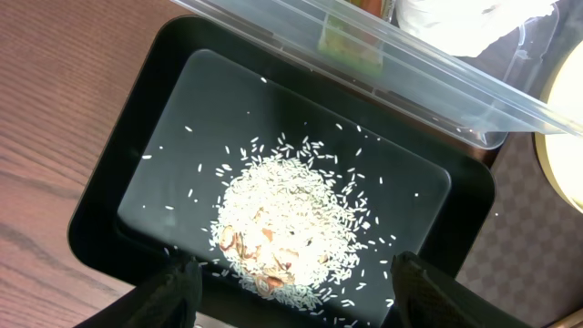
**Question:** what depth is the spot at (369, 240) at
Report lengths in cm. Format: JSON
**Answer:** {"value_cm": 25.5}

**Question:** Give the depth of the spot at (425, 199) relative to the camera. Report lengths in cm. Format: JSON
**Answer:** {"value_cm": 25.7}

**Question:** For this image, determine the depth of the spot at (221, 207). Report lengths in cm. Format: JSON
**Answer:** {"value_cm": 24.1}

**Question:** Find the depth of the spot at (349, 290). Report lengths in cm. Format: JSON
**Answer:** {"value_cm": 25.7}

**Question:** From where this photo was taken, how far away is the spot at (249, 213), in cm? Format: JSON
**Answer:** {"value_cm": 24.1}

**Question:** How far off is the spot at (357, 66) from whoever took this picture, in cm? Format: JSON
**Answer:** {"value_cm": 23.4}

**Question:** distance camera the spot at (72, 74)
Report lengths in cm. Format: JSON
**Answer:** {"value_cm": 22.9}

